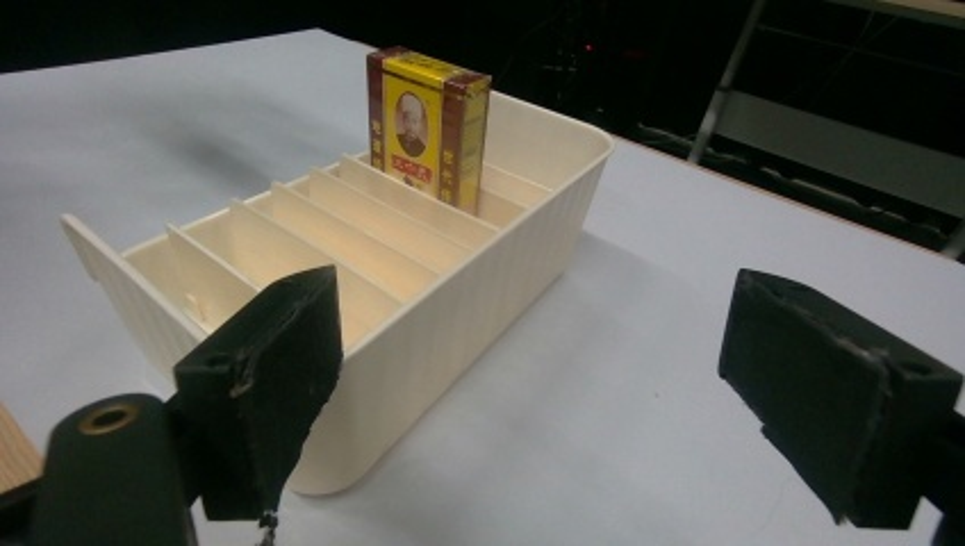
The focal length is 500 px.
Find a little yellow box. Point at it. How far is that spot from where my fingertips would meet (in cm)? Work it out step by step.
Where the fingertips would meet: pixel (520, 301), depth ≈ 11.2 cm
Little yellow box: pixel (426, 94), depth ≈ 24.3 cm
Ahead = object depth - fingertip depth = 24.3 - 11.2 = 13.1 cm
Right of the fingertips ≈ -3.6 cm
Down from the fingertips ≈ -9.4 cm
Straight-line distance = √(ahead² + right² + down²) = √(13.1² + (-3.6)² + (-9.4)²) = 16.5 cm
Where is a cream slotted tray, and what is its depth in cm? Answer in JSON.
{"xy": [192, 274], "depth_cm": 22.3}
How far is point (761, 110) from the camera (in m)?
1.49
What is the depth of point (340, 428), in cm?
16.0
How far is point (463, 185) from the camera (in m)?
0.27
